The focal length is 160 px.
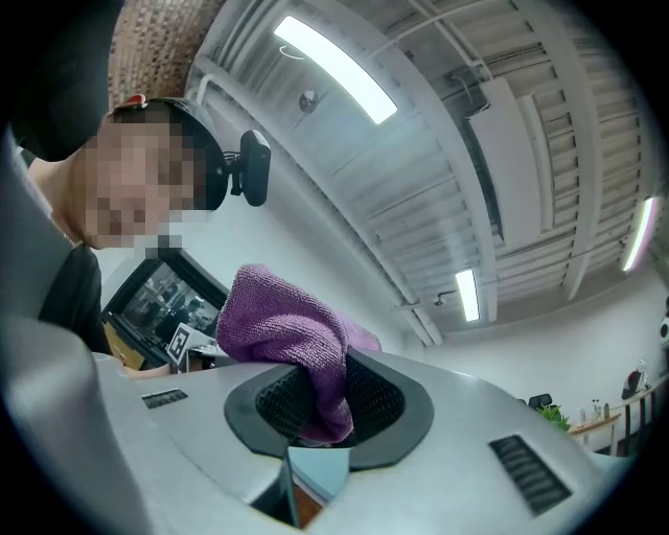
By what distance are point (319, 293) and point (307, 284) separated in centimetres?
23.1

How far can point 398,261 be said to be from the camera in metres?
2.640

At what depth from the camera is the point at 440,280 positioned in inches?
101.33

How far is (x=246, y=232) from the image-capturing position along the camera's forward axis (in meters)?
1.806

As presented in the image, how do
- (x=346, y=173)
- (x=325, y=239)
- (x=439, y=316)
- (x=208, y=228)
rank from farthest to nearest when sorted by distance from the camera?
(x=439, y=316) → (x=325, y=239) → (x=346, y=173) → (x=208, y=228)

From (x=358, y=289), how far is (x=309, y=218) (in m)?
1.518

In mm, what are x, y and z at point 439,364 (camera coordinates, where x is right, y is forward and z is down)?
(2227, 2693, 2034)

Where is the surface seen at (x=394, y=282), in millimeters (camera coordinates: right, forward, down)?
(920, 2330, 219)

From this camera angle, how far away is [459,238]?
1940mm

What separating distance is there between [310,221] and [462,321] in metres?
3.807

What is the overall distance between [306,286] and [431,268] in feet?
6.860

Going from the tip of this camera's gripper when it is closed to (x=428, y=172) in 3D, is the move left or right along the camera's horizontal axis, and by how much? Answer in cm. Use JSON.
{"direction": "right", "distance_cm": 112.2}

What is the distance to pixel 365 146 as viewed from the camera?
1.605m

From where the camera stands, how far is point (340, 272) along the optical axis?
2688 mm

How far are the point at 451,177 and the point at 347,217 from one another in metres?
1.359

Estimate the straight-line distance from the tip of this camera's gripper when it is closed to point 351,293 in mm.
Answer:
2708

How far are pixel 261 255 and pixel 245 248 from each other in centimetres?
22.6

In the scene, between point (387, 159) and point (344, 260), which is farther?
point (344, 260)

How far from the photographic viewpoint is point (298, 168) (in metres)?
1.576

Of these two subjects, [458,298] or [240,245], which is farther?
[458,298]

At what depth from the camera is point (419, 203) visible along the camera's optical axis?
1.850 m

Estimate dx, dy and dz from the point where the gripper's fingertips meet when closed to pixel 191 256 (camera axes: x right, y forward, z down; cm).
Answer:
(-151.8, 124.5, -18.0)

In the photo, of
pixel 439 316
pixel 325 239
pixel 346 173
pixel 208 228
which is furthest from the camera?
pixel 439 316

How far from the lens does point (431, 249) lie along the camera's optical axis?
2243 mm

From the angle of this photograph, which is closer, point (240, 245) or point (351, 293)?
point (240, 245)

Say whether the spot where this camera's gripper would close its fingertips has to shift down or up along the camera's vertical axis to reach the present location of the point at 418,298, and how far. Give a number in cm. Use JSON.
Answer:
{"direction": "down", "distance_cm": 41.9}

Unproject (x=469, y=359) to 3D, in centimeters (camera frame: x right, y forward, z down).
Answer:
(268.7, 230.6, 182.2)
